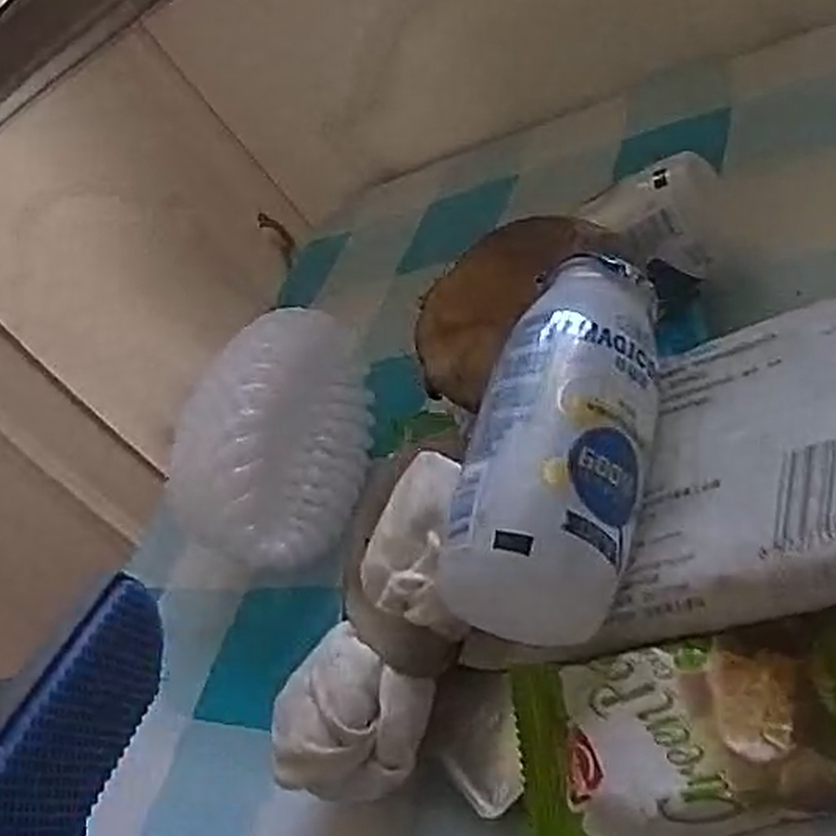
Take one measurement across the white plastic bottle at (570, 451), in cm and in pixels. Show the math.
Physical size ≈ 4.0 cm
Edges: (475, 423), (643, 474)
Apparent size = √((643 - 475)² + (474 - 423)²) = 176 px
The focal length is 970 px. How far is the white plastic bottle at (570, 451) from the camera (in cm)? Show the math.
Distance = focal length · physical size / apparent size = 970 · 4.0 / 176 = 22.0 cm
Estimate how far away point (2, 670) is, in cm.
73.3
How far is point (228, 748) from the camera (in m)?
0.286
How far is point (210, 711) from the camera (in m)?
0.303
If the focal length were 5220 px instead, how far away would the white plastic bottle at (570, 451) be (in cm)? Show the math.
Distance = focal length · physical size / apparent size = 5220 · 4.0 / 176 = 118.6 cm
